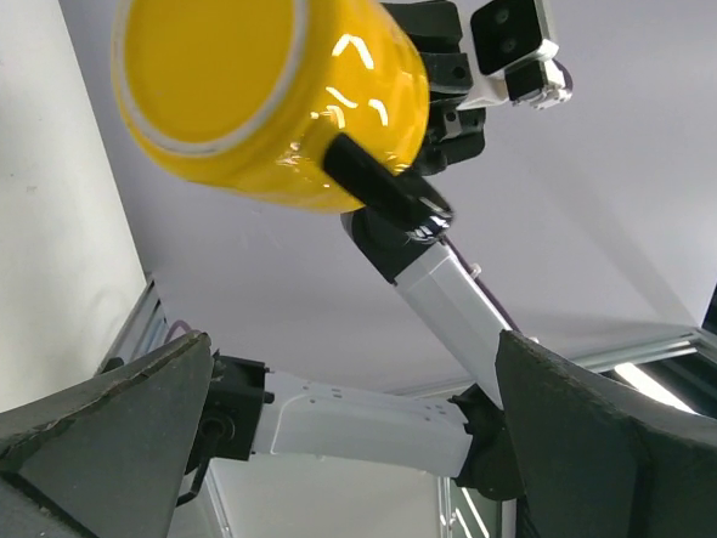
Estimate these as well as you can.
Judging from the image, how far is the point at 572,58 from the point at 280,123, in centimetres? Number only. 62.5
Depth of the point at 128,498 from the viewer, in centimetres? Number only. 9.3
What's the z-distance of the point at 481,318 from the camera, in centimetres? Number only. 40.6
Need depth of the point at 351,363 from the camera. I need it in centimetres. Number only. 77.6
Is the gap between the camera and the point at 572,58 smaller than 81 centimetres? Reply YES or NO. YES
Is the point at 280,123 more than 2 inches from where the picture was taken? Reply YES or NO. YES
